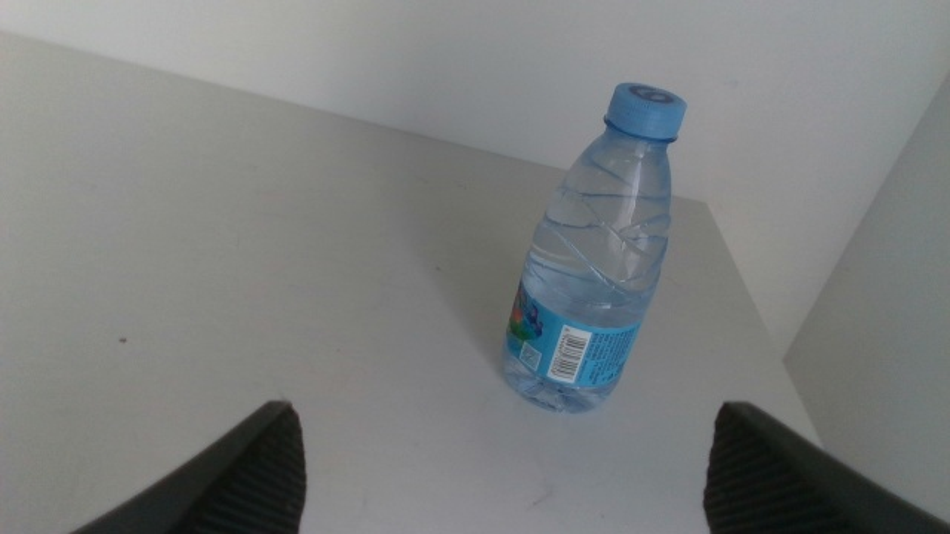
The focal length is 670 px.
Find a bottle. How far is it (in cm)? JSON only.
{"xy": [598, 244], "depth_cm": 29.2}
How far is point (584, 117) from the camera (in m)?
0.612
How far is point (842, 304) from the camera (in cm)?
61.3
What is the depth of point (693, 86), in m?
0.574
